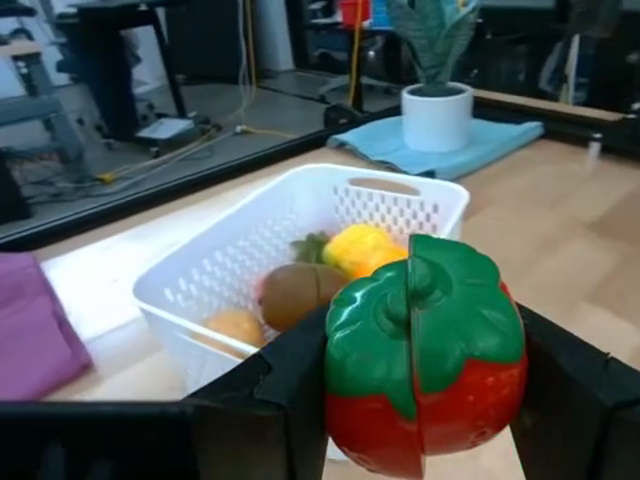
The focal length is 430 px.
Query: Which object lies further away from the lens, the tupperware at (294, 250) or the toy tomato at (423, 354)?
Result: Of the pair the tupperware at (294, 250) and the toy tomato at (423, 354), the one farther out is the tupperware.
Query: How far is the surface at (202, 38) from where the picture was taken?
Result: The camera is separated from the surface at (202, 38) by 401.1 centimeters.
Query: Check whether the distance from the camera to the surface at (500, 156) exceeds 40 centimeters.
Result: yes
Query: Is the surface at (272, 240) nearer the camera than the surface at (290, 83) is?
Result: yes
